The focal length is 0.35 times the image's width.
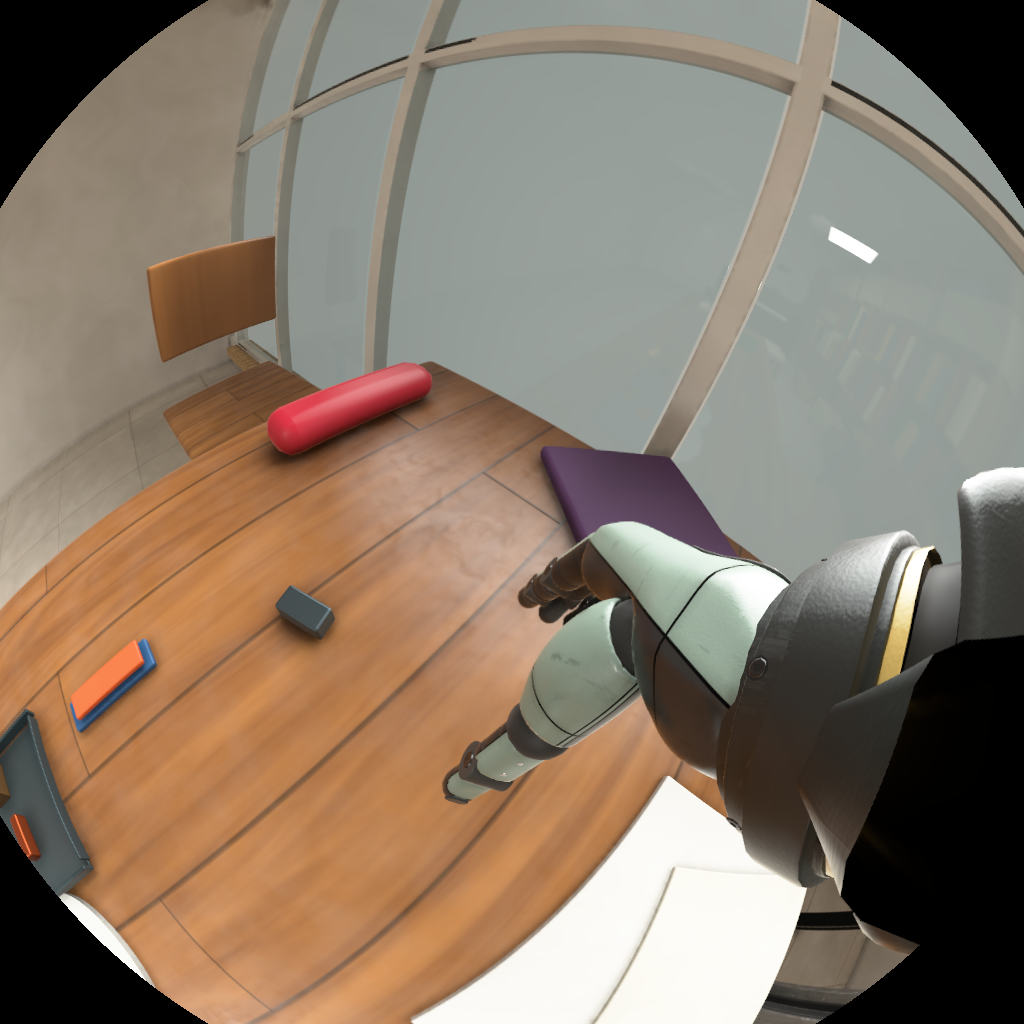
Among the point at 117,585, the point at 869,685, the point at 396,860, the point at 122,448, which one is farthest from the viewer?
the point at 122,448

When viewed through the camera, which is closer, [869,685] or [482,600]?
[869,685]

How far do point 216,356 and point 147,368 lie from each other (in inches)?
22.03

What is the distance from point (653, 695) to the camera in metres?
0.064

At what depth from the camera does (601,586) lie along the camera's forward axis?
4.34 inches

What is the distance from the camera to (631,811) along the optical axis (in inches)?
8.19

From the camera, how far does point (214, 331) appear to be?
78.0 centimetres

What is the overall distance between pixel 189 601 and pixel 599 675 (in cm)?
36.5

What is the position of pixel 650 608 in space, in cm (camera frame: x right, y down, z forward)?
(3.0, 2.1, 7.3)

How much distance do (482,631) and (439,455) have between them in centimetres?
24.6

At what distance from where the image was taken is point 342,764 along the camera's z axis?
0.196 metres

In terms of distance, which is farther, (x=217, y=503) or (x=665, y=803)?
(x=217, y=503)

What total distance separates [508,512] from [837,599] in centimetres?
38.4

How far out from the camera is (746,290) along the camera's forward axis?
15.05 inches

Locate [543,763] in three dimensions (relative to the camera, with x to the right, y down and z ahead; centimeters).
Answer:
(2.5, 19.6, 23.1)

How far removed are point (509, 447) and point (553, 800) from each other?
1.409ft

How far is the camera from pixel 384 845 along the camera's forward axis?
0.161 meters

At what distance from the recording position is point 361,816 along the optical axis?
17.2cm

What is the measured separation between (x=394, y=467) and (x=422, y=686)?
0.266m

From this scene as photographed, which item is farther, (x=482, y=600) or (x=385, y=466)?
(x=385, y=466)

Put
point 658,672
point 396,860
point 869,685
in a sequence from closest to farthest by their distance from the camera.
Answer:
point 869,685
point 658,672
point 396,860

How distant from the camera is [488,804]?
20.1 centimetres

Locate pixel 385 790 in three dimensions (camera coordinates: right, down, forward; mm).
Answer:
(-90, 199, 191)
